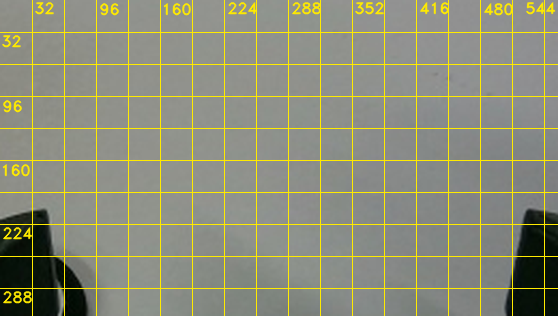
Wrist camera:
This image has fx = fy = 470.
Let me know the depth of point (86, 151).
17.7cm

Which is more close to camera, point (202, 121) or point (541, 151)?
Point (541, 151)

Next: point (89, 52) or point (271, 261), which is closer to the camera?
Point (271, 261)

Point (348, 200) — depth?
15.0cm

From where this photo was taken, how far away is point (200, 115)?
18.3cm

